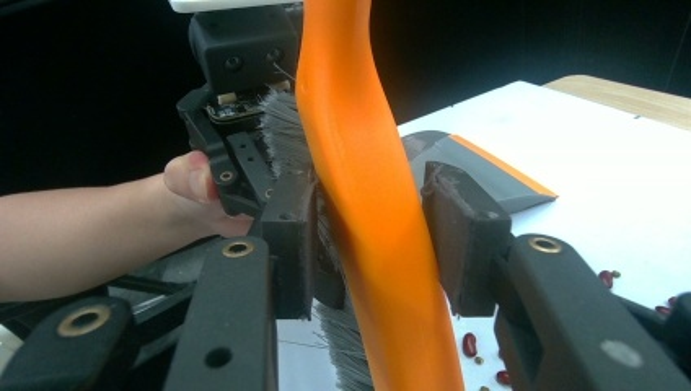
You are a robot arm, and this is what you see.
How far into the scene is the handle at (367, 202), counting from the camera? A rough figure will do.
About 86 millimeters
Please determine how far apart point (409, 59) and the handle at (367, 202) are. A rough figure will do.
About 1166 millimeters
How much distance lies between point (629, 144) and point (383, 323), point to point? A rough figure will do.
About 416 millimeters
For point (476, 328) and point (110, 364), which is farther from the camera?
Point (476, 328)
Point (294, 248) vs point (409, 59), which is nearer the lens?
Point (294, 248)
What's the z-distance of point (49, 243) from the camera? A rough figure will do.
About 287 millimeters
